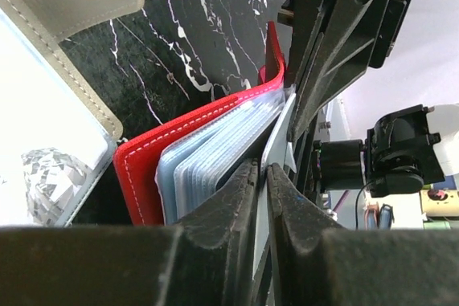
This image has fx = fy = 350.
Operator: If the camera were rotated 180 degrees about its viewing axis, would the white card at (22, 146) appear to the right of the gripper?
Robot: yes
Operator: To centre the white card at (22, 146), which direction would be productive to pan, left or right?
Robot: left
